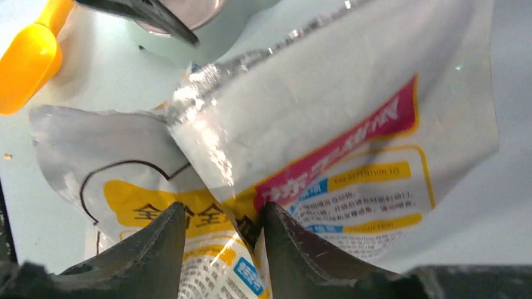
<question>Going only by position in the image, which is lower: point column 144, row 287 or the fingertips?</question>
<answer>Point column 144, row 287.</answer>
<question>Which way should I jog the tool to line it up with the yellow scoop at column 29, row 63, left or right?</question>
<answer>Left.</answer>
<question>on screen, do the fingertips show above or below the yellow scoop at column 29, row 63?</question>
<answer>Below.</answer>
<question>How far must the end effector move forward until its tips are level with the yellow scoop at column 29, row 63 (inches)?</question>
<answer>11.0in.</answer>
